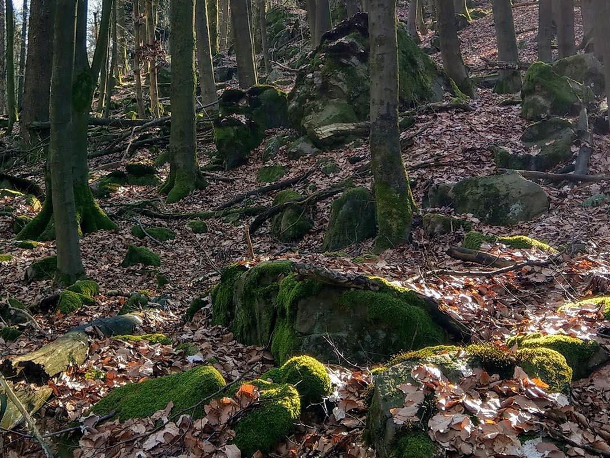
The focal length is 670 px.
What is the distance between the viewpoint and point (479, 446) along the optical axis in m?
3.90

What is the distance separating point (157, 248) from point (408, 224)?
455 cm

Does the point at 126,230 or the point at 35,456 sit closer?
the point at 35,456

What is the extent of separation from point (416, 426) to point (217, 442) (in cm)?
152

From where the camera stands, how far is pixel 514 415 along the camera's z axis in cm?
407

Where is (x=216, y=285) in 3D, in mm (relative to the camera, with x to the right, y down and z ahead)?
(-1063, 678, 8012)

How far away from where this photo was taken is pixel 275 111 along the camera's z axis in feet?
57.7

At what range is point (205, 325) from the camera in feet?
25.0

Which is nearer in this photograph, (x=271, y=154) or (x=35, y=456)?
(x=35, y=456)

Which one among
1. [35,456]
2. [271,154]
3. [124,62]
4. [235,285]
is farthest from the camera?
[124,62]

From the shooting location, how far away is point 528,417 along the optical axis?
409 centimetres

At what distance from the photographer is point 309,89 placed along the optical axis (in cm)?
1604

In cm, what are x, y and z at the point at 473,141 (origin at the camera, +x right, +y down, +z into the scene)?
(324, -167, 1287)

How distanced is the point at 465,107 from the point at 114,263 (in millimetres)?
8612

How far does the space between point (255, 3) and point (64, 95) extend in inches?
872

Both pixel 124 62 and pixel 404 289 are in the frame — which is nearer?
pixel 404 289

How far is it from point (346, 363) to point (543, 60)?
14.9 m

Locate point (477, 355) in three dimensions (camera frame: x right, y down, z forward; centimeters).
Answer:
(125, 91, 480)

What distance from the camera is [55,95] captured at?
9.08 meters

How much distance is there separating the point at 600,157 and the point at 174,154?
27.8ft

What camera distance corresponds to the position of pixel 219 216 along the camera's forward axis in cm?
1285

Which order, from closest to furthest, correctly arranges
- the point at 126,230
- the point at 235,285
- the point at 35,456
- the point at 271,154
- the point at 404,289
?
the point at 35,456 → the point at 404,289 → the point at 235,285 → the point at 126,230 → the point at 271,154

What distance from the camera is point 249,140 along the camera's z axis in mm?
16604
